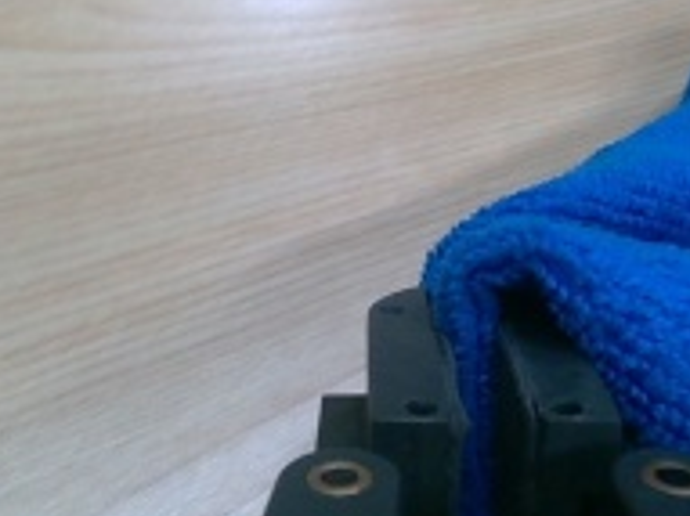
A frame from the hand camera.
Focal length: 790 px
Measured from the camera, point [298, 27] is 19 centimeters away.
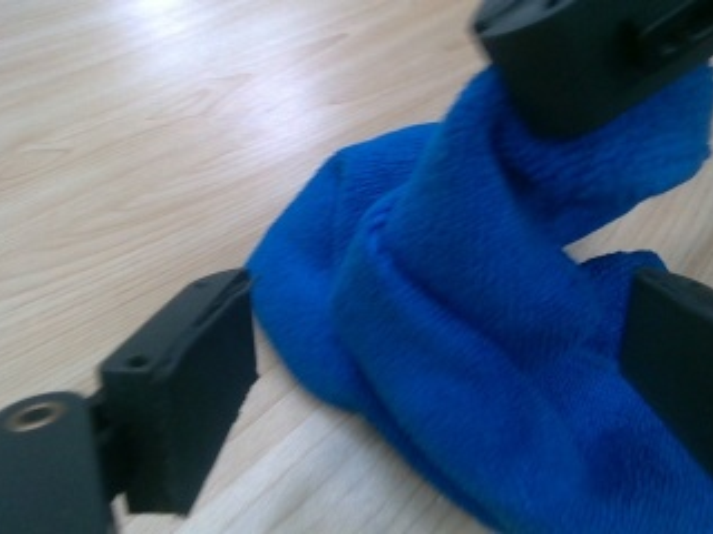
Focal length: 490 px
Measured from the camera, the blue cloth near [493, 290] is 11 centimeters away.
